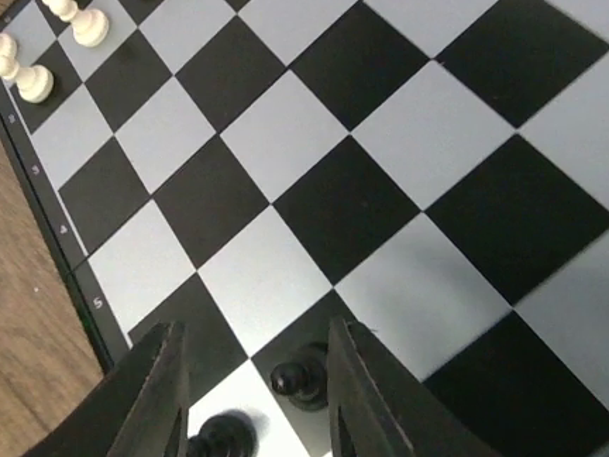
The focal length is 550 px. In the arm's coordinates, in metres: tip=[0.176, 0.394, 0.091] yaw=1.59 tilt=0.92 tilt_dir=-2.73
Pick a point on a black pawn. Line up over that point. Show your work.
Black pawn: pixel (296, 380)
Spot straight below the gripper: (355, 365)
Gap right in the picture ≈ -0.015 m
Gap up in the picture ≈ -0.003 m
Picture right, in the arm's axes = (cos(yaw), sin(yaw)) = (cos(1.59), sin(1.59)) = (-0.019, 1.000)
Picture up, in the arm's axes = (-sin(yaw), cos(yaw)) = (-1.000, -0.019)
Move = gap right * picture right + gap up * picture up = -0.015 * (-0.019, 1.000) + (-0.003) * (-1.000, -0.019) = (0.003, -0.015) m
Goal = tip + move = (0.176, 0.394) + (0.003, -0.015) = (0.179, 0.379) m
Distance to move = sqrt(0.003^2 + (-0.015)^2) = 0.015 m
Already lined up (within 0.02 m)? 0.015 < 0.02, so yes
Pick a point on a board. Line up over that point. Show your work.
Board: pixel (396, 102)
Spot straight below the gripper: (355, 365)
Gap right in the picture ≈ 0.017 m
Gap up in the picture ≈ 0.072 m
Picture right, in the arm's axes = (cos(yaw), sin(yaw)) = (cos(1.59), sin(1.59)) = (-0.019, 1.000)
Picture up, in the arm's axes = (-sin(yaw), cos(yaw)) = (-1.000, -0.019)
Move = gap right * picture right + gap up * picture up = 0.017 * (-0.019, 1.000) + 0.072 * (-1.000, -0.019) = (-0.072, 0.016) m
Goal = tip + move = (0.176, 0.394) + (-0.072, 0.016) = (0.104, 0.410) m
Distance to move = sqrt((-0.072)^2 + 0.016^2) = 0.074 m
Already lined up (within 0.02 m)? 0.074 >= 0.02, so no
